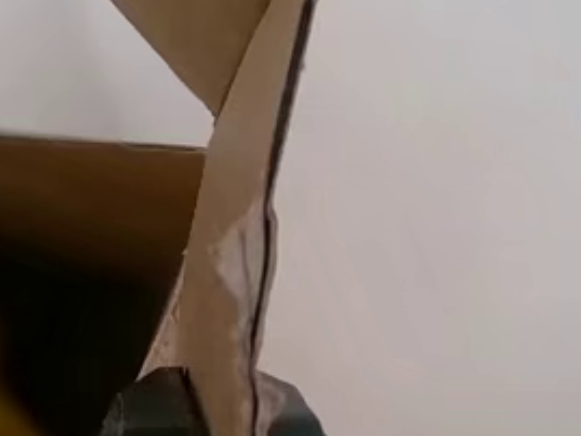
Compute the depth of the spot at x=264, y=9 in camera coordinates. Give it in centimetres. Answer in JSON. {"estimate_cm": 9.5}
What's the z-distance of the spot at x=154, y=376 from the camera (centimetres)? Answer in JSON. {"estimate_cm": 8.3}
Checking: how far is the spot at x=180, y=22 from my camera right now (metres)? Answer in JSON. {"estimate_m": 0.106}
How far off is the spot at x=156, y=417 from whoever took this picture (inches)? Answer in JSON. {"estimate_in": 2.8}
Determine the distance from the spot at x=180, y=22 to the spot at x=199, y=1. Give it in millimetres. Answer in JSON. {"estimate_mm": 6}
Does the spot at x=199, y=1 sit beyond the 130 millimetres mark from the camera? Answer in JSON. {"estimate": false}
